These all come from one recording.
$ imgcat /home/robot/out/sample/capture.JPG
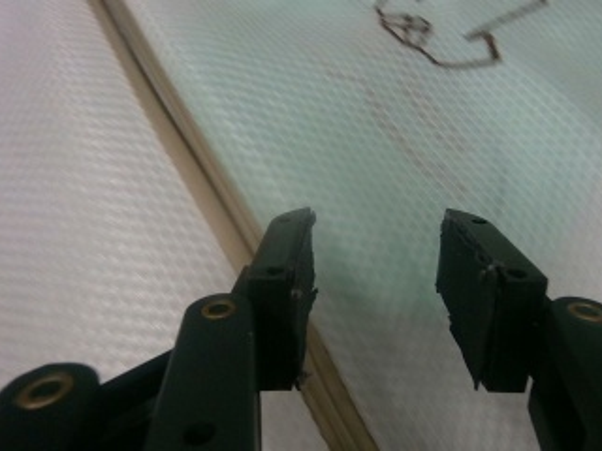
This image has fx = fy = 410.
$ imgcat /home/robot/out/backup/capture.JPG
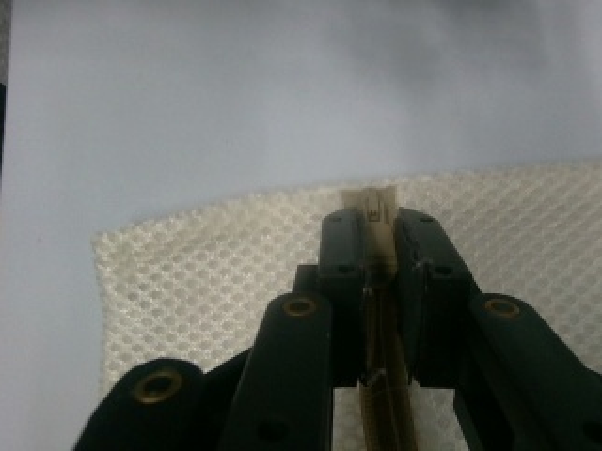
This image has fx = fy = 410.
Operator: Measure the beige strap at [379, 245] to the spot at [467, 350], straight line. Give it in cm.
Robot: 3.4 cm
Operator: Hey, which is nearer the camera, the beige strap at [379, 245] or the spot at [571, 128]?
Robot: the beige strap at [379, 245]
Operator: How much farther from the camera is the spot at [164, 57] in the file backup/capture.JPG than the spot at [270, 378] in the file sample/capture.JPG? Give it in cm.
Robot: 7.1 cm
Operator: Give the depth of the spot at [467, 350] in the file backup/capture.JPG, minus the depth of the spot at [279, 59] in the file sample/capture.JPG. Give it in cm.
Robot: -11.0 cm
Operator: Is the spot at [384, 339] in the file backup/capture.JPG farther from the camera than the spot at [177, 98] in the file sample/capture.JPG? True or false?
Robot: false
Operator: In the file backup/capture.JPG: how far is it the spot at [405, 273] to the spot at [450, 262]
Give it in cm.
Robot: 1.2 cm
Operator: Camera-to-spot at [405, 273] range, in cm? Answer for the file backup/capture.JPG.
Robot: 7.9 cm
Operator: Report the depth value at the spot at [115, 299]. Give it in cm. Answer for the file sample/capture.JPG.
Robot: 13.6 cm
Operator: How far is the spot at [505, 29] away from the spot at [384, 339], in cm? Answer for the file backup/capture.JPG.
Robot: 11.1 cm
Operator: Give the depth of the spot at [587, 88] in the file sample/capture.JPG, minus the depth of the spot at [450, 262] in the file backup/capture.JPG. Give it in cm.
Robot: 9.2 cm
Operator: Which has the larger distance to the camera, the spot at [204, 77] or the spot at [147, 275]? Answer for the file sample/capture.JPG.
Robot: the spot at [204, 77]
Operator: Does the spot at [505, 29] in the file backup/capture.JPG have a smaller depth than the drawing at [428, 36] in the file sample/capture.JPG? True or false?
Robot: true
